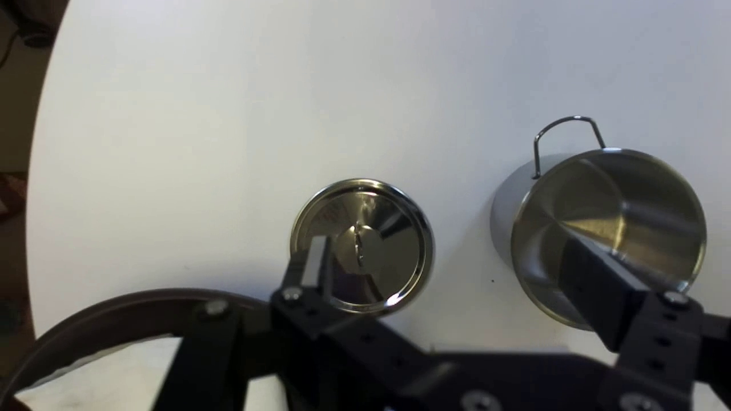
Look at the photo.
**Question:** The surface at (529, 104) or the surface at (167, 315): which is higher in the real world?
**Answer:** surface at (167, 315)

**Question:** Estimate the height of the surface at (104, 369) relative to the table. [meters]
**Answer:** 0.030

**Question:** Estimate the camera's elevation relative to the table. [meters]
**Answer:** 0.291

